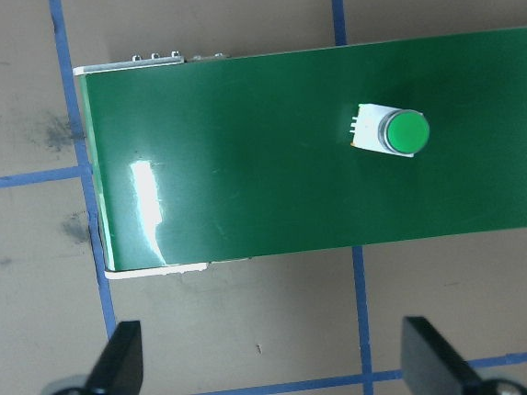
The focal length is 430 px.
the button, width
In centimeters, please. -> About 2.7 cm.
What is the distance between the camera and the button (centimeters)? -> About 26.8 cm.
